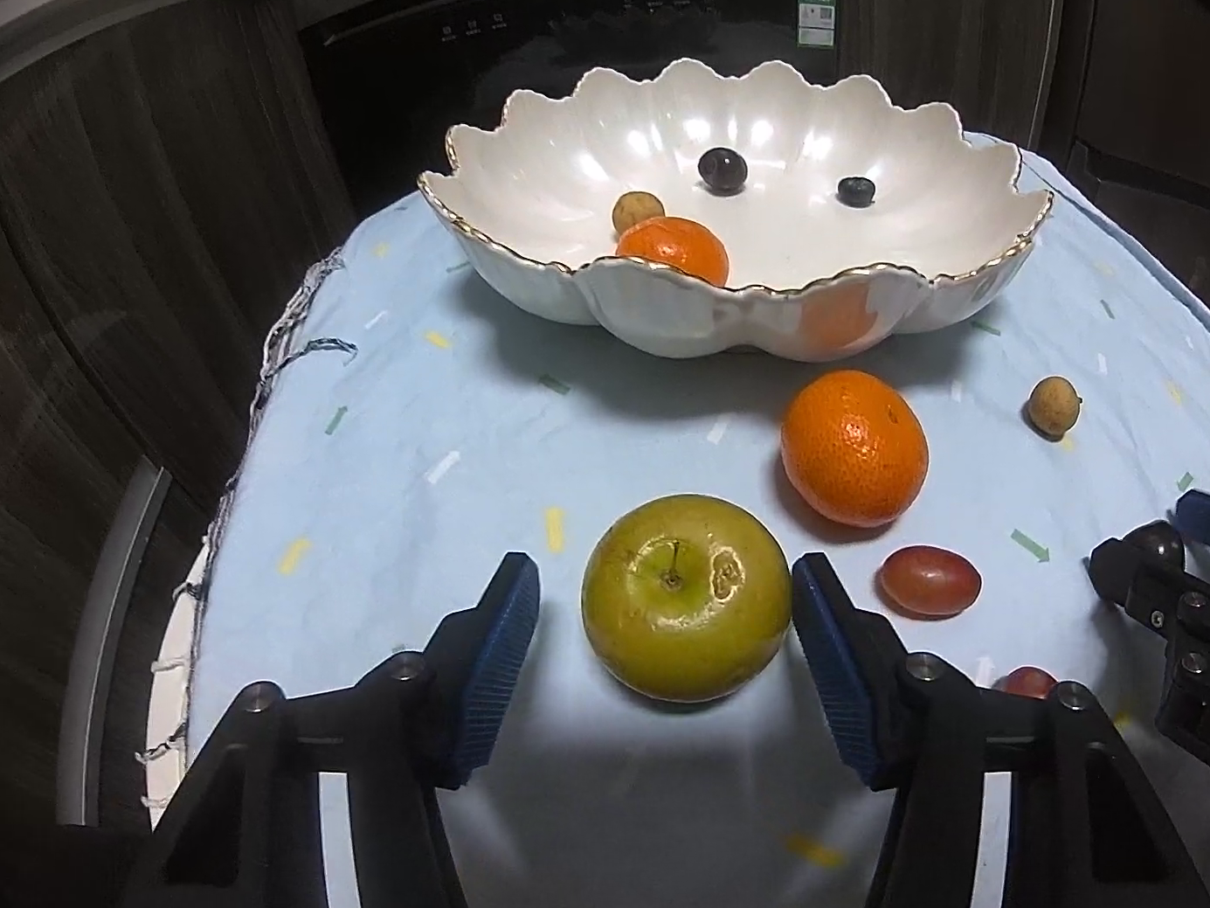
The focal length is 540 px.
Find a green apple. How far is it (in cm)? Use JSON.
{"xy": [687, 582], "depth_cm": 10.3}
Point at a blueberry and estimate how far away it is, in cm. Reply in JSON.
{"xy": [721, 164], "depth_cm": 27.1}
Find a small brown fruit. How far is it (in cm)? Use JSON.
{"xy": [1051, 409], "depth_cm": 15.9}
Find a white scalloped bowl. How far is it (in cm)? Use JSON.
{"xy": [779, 224], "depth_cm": 26.0}
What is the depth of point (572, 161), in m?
0.280
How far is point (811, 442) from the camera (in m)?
0.136
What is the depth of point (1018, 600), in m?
0.128
